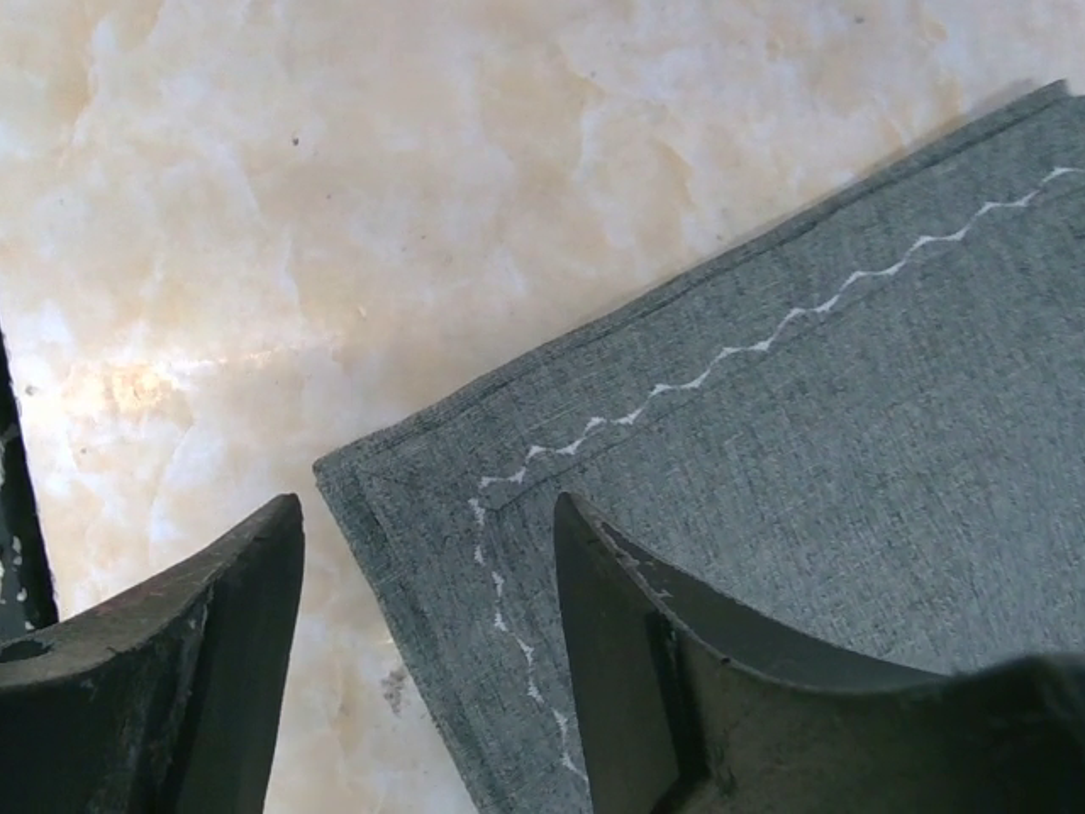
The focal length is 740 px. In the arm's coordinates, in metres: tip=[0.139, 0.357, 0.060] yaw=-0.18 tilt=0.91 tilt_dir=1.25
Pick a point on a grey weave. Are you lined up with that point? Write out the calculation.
Grey weave: at (858, 419)
Going straight down, the gripper lands at: (404, 495)
Error right in the image ~ 0.132 m
Error up in the image ~ 0.020 m
Image right, in the arm's axes = (cos(yaw), sin(yaw)) = (cos(-0.18), sin(-0.18)) = (0.984, -0.179)
Image up, in the arm's axes = (-sin(yaw), cos(yaw)) = (0.179, 0.984)
Move = error right * image right + error up * image up = 0.132 * (0.984, -0.179) + 0.020 * (0.179, 0.984) = (0.133, -0.004) m
New position = tip + move = (0.139, 0.357) + (0.133, -0.004) = (0.272, 0.353) m
Length of the move = sqrt(0.133**2 + (-0.004)**2) = 0.133 m
Lined up (within 0.02 m)? 0.133 >= 0.02, so no
